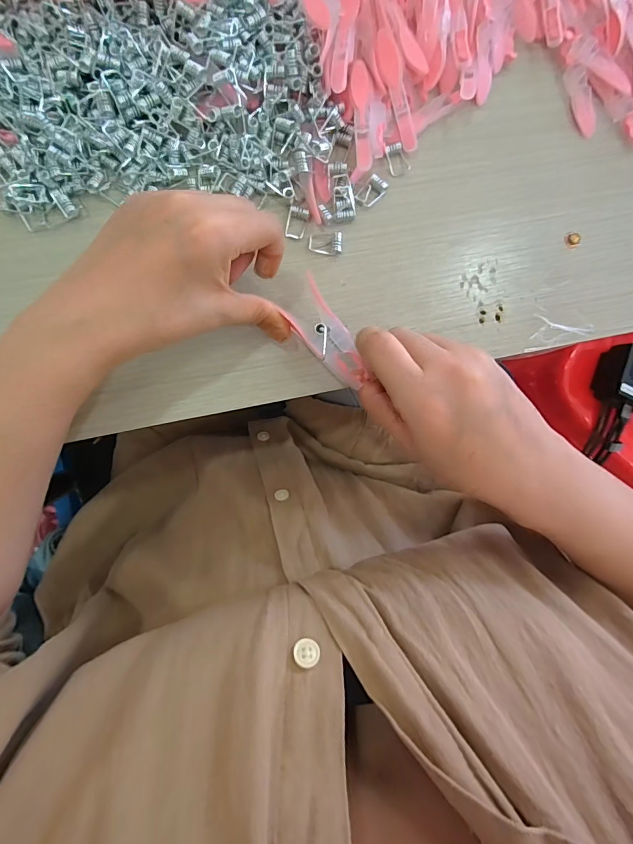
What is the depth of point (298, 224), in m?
0.274
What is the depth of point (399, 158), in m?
0.287
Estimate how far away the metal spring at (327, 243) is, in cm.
27.7
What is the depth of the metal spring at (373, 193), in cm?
28.4
